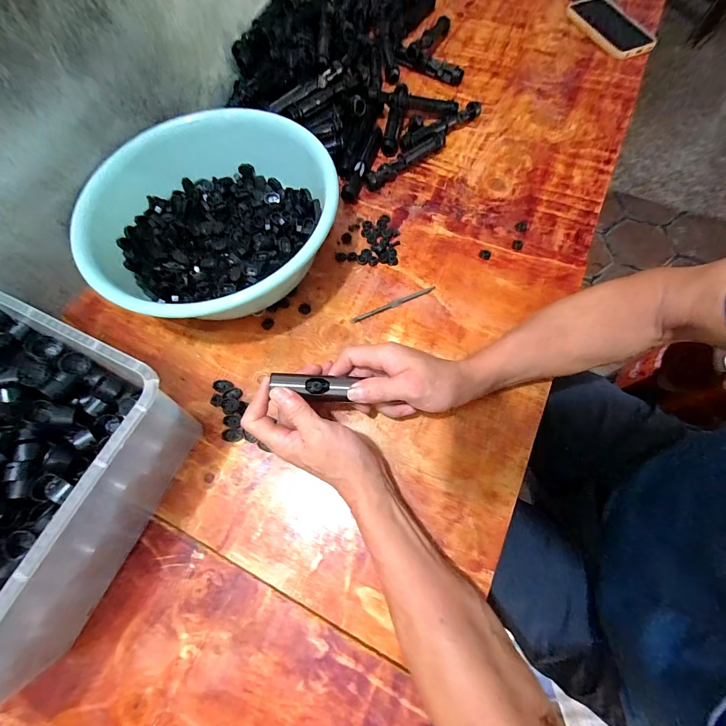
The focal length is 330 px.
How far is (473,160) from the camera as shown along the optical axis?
515 mm

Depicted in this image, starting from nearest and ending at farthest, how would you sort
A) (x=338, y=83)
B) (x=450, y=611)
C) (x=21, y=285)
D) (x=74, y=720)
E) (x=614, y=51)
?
1. (x=450, y=611)
2. (x=74, y=720)
3. (x=21, y=285)
4. (x=338, y=83)
5. (x=614, y=51)

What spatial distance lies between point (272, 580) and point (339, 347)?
0.840 feet

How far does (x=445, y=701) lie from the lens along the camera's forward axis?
24.0 cm

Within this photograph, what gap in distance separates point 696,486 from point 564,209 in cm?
37.6

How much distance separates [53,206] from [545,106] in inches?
28.09

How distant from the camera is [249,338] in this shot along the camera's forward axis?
0.424 metres

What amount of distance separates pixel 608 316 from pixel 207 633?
1.630ft

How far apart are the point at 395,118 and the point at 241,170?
0.270 meters

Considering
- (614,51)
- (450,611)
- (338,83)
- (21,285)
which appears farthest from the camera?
(614,51)

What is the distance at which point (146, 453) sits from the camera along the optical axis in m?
0.308

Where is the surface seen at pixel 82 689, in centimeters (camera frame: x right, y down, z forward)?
(-25.5, 29.7, 30.3)

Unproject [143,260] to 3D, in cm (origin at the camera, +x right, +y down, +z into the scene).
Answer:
(-28.1, -13.1, 42.7)

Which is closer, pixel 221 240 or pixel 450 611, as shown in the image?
pixel 450 611

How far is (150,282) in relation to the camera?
417mm

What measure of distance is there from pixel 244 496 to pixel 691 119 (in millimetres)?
2264

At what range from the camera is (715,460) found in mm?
278

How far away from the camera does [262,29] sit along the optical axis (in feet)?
1.678

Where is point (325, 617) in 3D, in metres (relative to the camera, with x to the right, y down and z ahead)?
(-0.035, 0.241, 0.315)

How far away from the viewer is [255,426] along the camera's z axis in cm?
30.1

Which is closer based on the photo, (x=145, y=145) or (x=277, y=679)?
(x=277, y=679)

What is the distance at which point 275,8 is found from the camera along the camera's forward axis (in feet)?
1.754

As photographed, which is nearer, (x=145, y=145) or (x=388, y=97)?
(x=145, y=145)
